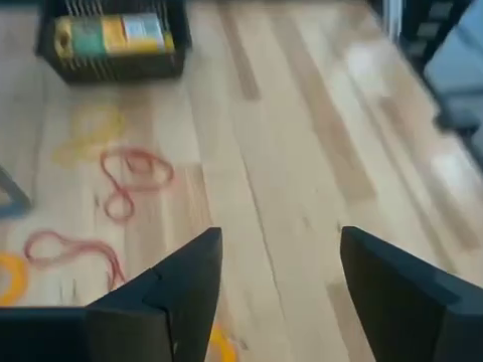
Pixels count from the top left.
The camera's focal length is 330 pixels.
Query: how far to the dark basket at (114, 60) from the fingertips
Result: It's 12.8 inches.
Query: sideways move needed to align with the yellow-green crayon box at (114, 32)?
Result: About 6.9 inches left.
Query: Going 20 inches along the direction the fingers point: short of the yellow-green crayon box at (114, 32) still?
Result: Nope
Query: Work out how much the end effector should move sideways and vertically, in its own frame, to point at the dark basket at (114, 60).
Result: Move the gripper 6.4 inches left and 2.4 inches up.
